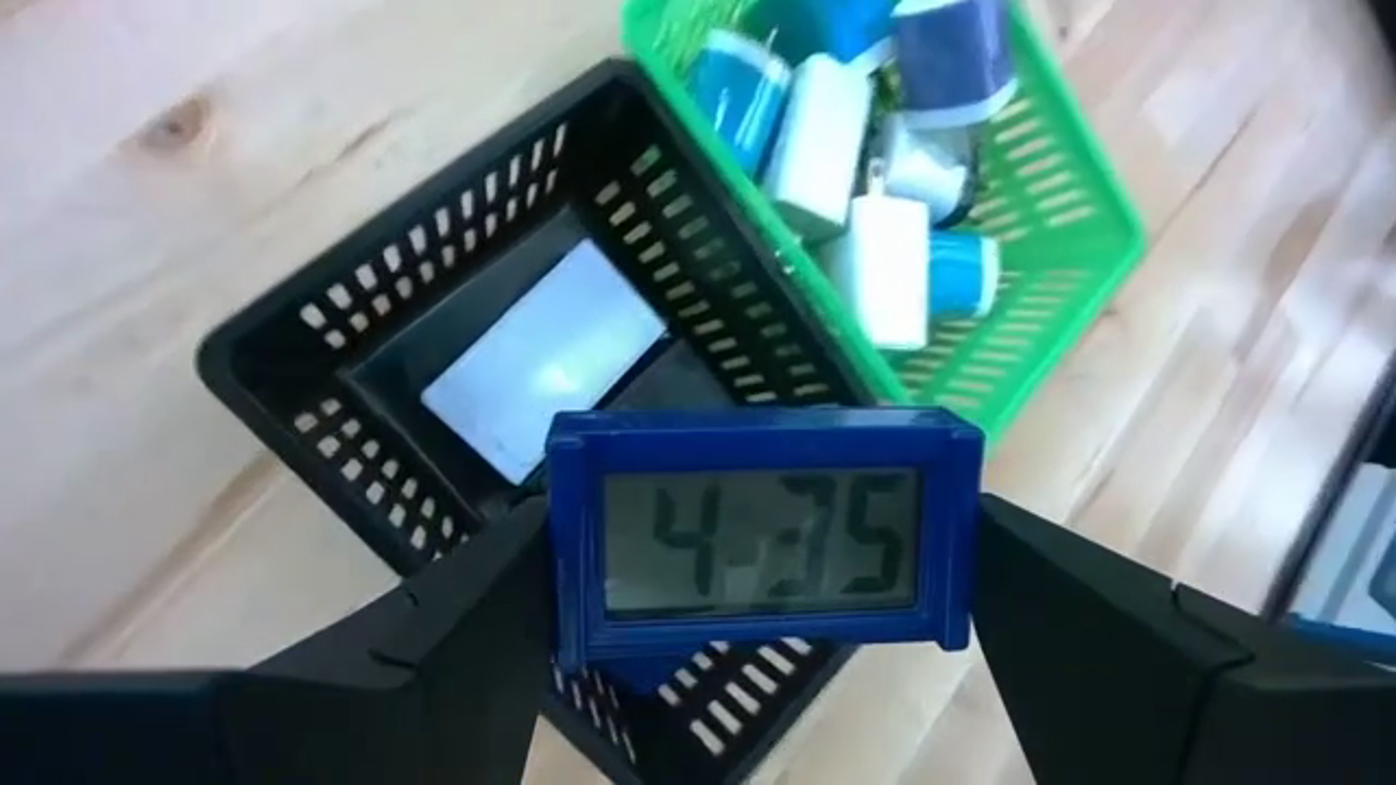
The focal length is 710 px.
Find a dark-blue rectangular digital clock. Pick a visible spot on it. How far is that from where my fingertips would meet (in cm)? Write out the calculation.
Where the fingertips would meet: at (770, 522), depth ≈ 11.0 cm
Dark-blue rectangular digital clock: at (757, 524), depth ≈ 9.7 cm
Forward = object depth - fingertip depth = 9.7 - 11.0 = -1.3 cm
Right of the fingertips ≈ -0.3 cm
Down from the fingertips ≈ -0.2 cm
Total distance = √(forward² + right² + down²) = √((-1.3)² + (-0.3)² + (-0.2)²) = 1.3 cm
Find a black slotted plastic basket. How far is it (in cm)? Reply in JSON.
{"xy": [321, 358], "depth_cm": 17.1}
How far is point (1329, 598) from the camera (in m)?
0.372
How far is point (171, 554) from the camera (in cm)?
17.2
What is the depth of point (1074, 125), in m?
0.218
